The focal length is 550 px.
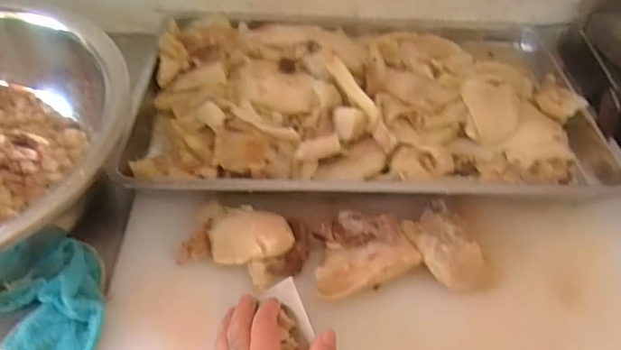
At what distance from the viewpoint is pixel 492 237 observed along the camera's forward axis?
624 mm

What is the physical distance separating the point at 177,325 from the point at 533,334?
1.134ft

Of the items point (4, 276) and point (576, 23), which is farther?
point (576, 23)

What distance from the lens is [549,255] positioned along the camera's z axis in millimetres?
609

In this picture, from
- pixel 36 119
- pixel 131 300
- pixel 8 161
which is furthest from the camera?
pixel 36 119

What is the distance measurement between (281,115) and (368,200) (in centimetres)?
15.7

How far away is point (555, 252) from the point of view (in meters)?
0.611

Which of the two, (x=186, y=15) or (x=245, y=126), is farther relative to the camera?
(x=186, y=15)

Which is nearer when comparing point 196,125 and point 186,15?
point 196,125

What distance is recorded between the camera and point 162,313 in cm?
52.9

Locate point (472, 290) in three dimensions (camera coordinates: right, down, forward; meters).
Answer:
(0.167, 0.119, 0.569)

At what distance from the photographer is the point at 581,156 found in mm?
717

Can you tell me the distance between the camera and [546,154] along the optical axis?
678mm

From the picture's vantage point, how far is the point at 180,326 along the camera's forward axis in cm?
52.2

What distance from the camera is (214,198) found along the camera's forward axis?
63.5cm

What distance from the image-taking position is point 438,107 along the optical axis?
69.8 cm

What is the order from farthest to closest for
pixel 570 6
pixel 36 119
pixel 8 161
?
pixel 570 6, pixel 36 119, pixel 8 161

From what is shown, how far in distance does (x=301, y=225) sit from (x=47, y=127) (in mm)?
357

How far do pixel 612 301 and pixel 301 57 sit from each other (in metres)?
0.494

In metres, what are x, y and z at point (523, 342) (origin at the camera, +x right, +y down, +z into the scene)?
(0.207, 0.163, 0.536)

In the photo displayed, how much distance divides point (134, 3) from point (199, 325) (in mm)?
562

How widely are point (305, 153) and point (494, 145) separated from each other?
0.241 meters

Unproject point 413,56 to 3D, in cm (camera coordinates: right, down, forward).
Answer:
(14.1, -16.2, 75.4)
